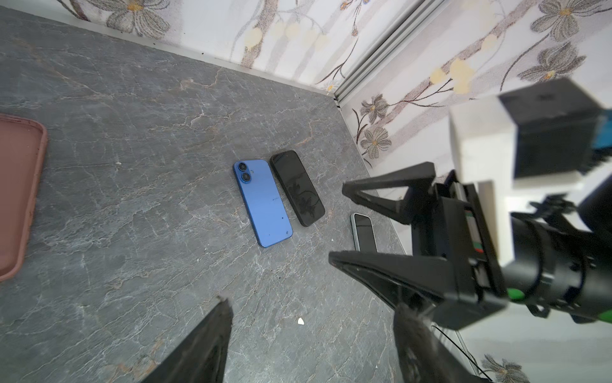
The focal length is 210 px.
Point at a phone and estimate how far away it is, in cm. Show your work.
Pixel: (287, 166)
Edges: (280, 153), (315, 221)
Apparent size = sqrt((315 - 280)^2 + (221 - 153)^2) = 76 px
Real size ≈ 14.9 cm
Depth = focal length * real size / apparent size = 210 * 14.9 / 76 = 41.2 cm
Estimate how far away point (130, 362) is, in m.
0.21
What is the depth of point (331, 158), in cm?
58.1
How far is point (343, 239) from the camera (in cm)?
48.6
